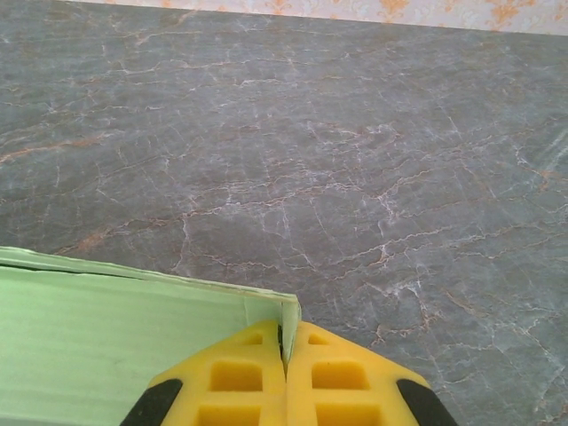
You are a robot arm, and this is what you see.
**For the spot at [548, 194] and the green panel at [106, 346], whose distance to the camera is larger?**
the spot at [548, 194]

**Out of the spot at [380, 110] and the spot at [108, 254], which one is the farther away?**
the spot at [380, 110]

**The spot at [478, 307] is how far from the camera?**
8.6 inches

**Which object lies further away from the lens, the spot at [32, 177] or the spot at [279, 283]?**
the spot at [32, 177]

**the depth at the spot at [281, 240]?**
9.4 inches

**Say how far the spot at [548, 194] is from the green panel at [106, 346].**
12.8 inches

